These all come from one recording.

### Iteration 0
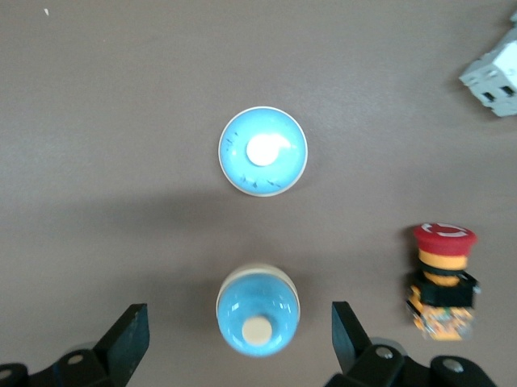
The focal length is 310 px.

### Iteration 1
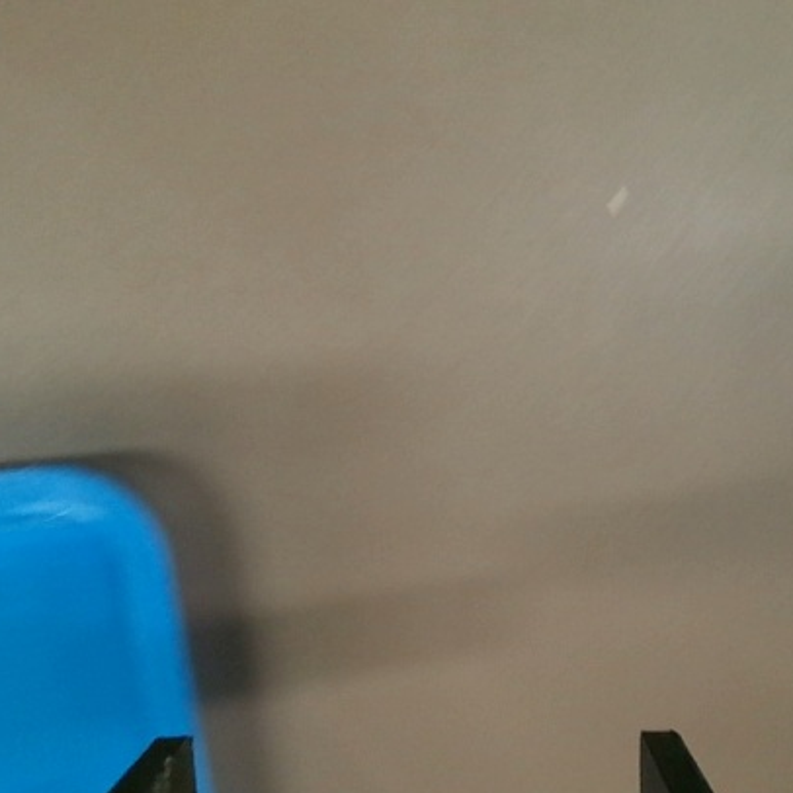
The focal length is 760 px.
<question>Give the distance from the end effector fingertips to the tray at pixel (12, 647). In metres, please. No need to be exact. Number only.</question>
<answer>0.19</answer>
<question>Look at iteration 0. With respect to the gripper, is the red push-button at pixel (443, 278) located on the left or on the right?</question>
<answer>right</answer>
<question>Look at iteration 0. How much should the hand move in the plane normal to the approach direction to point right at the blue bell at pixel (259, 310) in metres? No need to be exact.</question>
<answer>right by 0.01 and down by 0.02</answer>
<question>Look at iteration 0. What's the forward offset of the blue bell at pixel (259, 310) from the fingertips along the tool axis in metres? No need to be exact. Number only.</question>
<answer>0.03</answer>
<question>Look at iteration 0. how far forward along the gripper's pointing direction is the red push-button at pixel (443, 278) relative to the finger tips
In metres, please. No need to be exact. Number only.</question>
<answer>0.04</answer>
